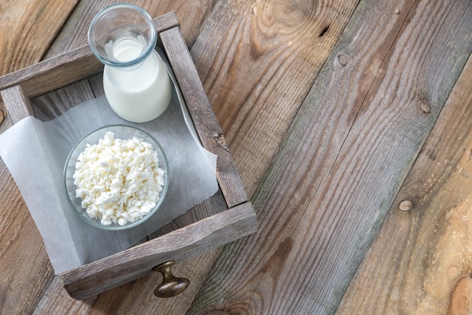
Query: Give me the depth of the weathered wooden plank at column 159, row 252.
[a] 3550 mm [b] 1649 mm [c] 766 mm
Result: c
Query: I need to know if the glass bowl is closer than 1200 mm to the camera.
[a] No [b] Yes
Result: b
Query: Tell me how far into the scene the glass milk bottle sits, measured from the camera.
[a] 136 mm [b] 238 mm [c] 418 mm [d] 734 mm
Result: d
Query: In the actual world, the weathered wooden plank at column 159, row 252 is how far from the glass bowl at column 95, row 140?
[a] 237 mm [b] 157 mm
Result: b
Query: Would you say the bottle rim at column 114, row 60 lies more than 320 mm from where the camera is?
[a] No [b] Yes
Result: b
Query: Tell me by how much the spot at column 350, row 73 is farther from the camera than the spot at column 121, row 197.
[a] 304 mm [b] 135 mm [c] 203 mm
Result: b
